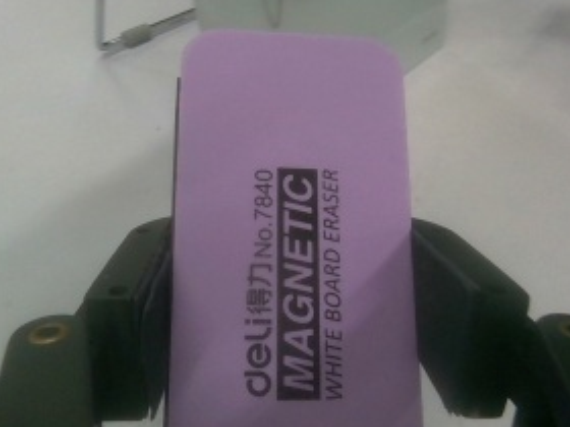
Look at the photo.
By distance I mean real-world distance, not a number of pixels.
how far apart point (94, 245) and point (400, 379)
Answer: 5.8 inches.
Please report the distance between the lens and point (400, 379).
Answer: 3.4 inches.
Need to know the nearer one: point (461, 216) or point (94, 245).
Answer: Point (94, 245).
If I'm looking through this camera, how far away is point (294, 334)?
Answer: 3.3 inches.
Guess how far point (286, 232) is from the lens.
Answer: 3.4 inches.
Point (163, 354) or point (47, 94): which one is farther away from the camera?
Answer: Point (47, 94).
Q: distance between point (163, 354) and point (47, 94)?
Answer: 8.6 inches.
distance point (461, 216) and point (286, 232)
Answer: 6.8 inches.
